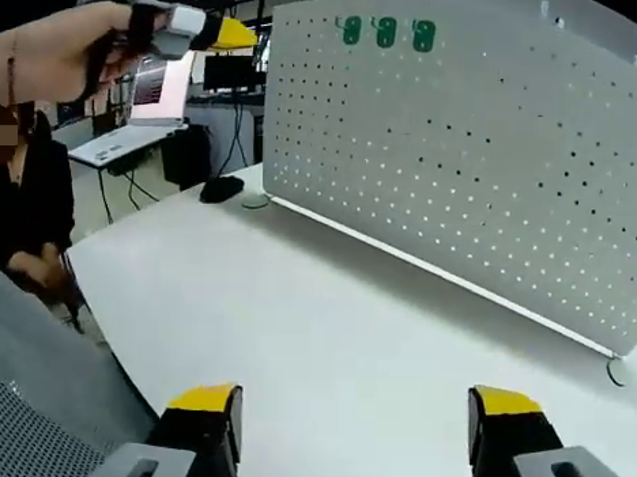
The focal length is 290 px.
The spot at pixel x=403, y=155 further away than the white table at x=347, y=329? yes
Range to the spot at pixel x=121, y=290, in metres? 0.319 metres, roughly.
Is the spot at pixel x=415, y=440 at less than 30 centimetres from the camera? yes
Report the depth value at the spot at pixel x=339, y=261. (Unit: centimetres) Around 40.5 centimetres.
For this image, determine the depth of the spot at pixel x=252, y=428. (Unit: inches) 7.8 inches.
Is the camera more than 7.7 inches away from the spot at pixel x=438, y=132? yes
